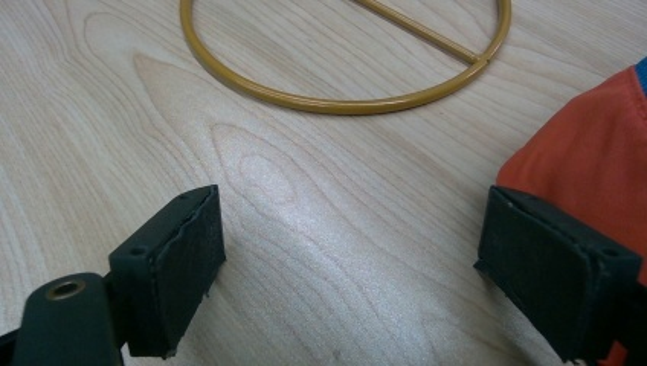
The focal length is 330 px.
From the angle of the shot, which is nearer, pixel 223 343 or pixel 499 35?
pixel 223 343

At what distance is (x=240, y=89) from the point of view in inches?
5.30

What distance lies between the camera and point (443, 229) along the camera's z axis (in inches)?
4.16

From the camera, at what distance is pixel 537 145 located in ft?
0.277

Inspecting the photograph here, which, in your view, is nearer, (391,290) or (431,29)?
(391,290)

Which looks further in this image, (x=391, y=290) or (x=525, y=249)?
(x=391, y=290)

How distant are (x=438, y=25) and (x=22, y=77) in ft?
0.605

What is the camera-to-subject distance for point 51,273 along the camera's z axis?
0.099 metres

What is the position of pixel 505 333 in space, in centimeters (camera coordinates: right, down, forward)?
(5.0, 4.2, 9.1)

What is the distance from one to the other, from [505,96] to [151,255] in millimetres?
137

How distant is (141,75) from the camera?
5.51 inches

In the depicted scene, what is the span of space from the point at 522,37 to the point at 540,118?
48 millimetres

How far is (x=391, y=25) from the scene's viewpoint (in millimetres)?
155

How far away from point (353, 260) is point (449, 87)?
8.0cm

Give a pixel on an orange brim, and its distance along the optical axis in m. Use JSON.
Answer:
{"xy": [588, 160], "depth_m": 0.081}

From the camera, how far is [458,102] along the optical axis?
0.432ft

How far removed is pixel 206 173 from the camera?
11.6 centimetres

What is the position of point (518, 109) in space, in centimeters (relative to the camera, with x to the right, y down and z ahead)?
(7.7, -2.9, 13.0)
